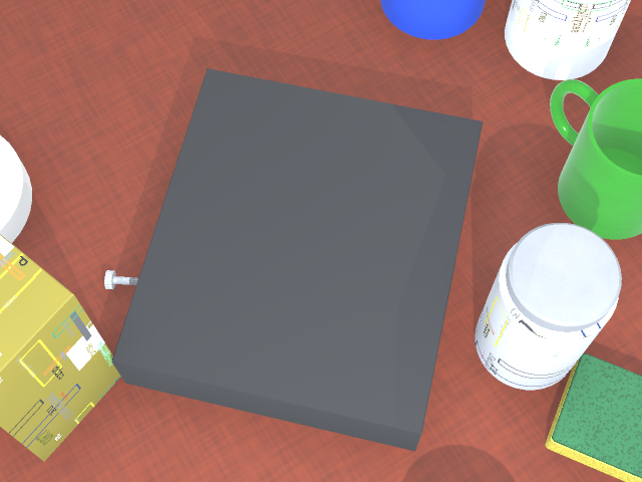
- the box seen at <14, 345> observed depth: 58.5 cm.
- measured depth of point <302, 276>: 72.0 cm.
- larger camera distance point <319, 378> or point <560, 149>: Point <560, 149>.
